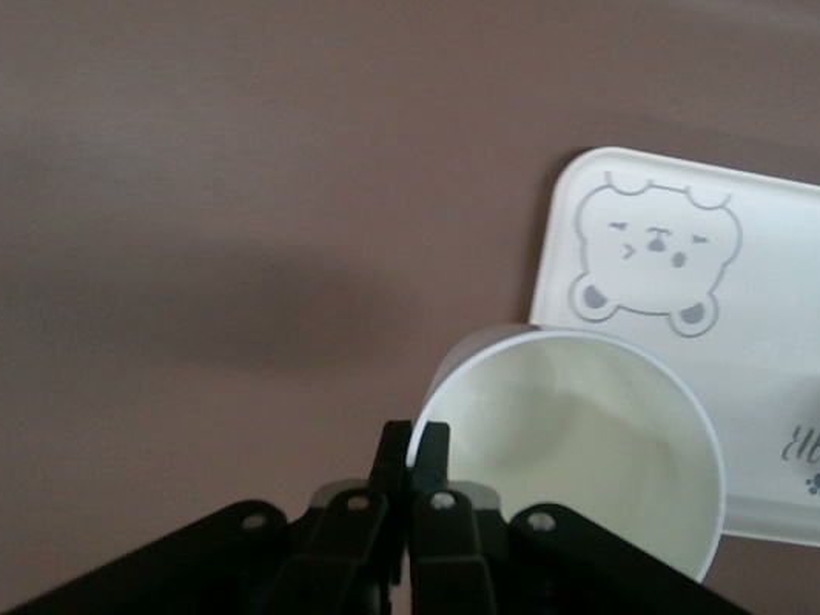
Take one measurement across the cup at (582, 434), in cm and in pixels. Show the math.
Actual size ~ 7.3 cm
Edges: (431, 386), (723, 480)
Size in the image = sqrt((723 - 431)**2 + (480 - 386)**2) = 307 px
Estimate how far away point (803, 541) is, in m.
0.38
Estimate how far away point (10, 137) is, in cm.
32.7
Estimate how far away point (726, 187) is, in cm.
35.1
